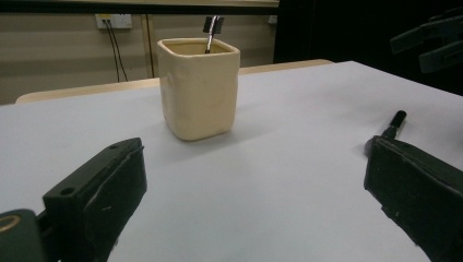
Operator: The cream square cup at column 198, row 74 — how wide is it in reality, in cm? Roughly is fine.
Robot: around 9 cm
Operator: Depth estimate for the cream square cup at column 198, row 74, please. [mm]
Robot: around 250 mm
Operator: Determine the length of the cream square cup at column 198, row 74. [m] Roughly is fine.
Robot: around 0.13 m
